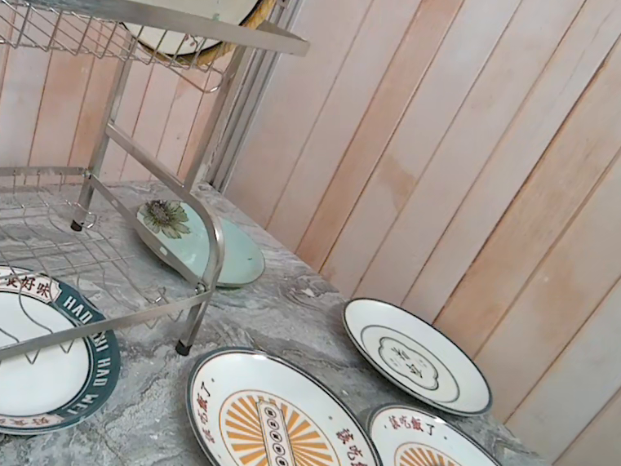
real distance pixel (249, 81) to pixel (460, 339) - 52.6 centimeters
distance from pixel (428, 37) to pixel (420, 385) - 47.0 centimeters
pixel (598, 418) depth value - 84.9 centimeters
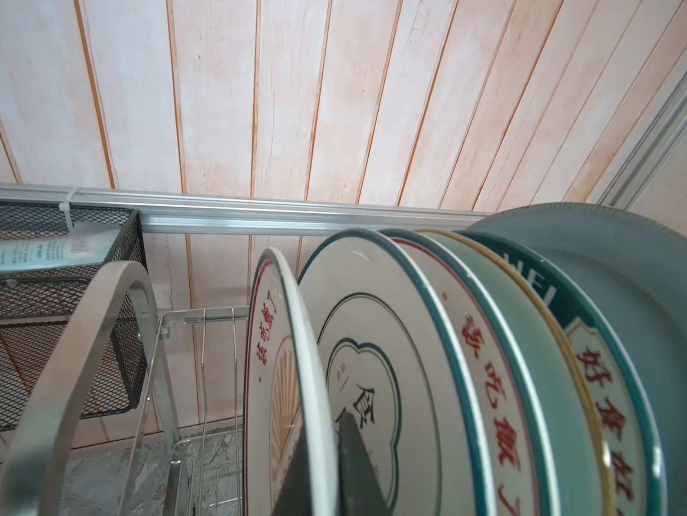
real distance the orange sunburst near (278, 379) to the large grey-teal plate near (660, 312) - 20.3 centimeters
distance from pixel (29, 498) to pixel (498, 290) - 16.8 centimeters
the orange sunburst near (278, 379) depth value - 16.3 centimeters
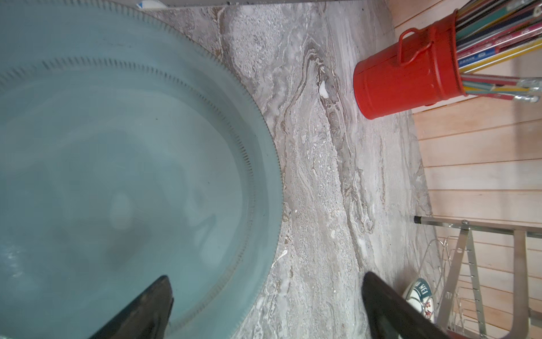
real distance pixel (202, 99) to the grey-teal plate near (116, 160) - 7.5 centimeters
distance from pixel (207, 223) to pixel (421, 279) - 44.9 centimeters
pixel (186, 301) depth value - 14.4 centimeters
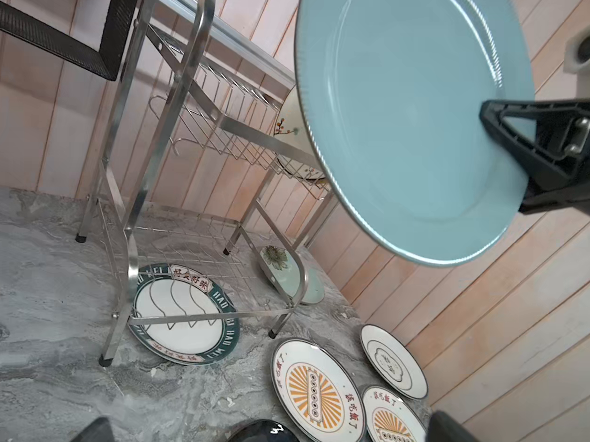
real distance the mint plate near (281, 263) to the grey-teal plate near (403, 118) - 65.2 centimeters
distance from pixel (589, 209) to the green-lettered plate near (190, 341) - 48.2 centimeters
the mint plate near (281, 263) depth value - 84.4 centimeters
